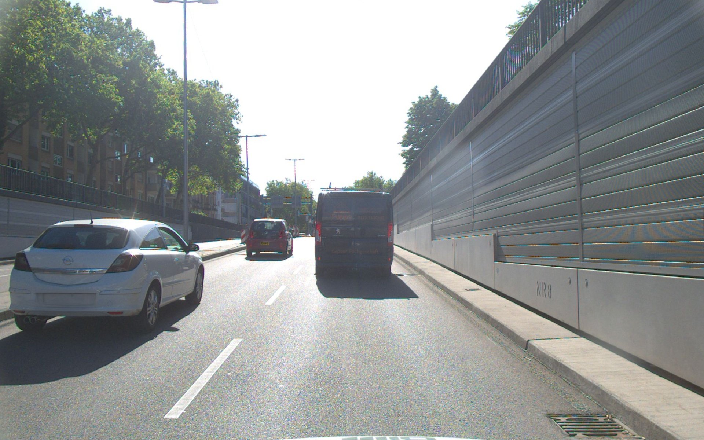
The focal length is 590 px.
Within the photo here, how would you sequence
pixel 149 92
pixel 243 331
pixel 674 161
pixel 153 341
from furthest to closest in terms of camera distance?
pixel 149 92 → pixel 243 331 → pixel 153 341 → pixel 674 161

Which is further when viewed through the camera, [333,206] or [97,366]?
[333,206]

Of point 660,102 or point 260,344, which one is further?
point 260,344

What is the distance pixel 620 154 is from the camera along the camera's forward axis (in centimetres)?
616

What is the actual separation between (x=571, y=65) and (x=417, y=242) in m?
15.5

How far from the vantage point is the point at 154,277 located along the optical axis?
7.72 metres

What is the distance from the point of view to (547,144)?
8382 millimetres

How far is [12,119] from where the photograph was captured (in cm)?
4331

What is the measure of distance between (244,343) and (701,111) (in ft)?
17.7

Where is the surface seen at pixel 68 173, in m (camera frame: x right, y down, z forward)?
(-28.96, -4.10, 59.21)

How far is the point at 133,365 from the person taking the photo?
20.2 ft

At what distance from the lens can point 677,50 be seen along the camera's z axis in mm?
5088

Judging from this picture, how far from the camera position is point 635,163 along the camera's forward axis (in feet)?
19.3

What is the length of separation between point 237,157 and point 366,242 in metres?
66.6

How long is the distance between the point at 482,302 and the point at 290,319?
3.27 m

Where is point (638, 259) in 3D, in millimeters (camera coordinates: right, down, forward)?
(2750, 401, 5798)

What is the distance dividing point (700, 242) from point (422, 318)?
4.98m

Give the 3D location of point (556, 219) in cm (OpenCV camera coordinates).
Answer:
(271, 4, 808)

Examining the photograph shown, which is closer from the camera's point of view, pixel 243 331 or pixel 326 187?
pixel 243 331

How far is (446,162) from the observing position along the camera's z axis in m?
16.6

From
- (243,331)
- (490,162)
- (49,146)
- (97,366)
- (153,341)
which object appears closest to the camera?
(97,366)

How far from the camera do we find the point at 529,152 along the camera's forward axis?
9203 mm

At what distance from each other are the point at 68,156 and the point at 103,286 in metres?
59.3
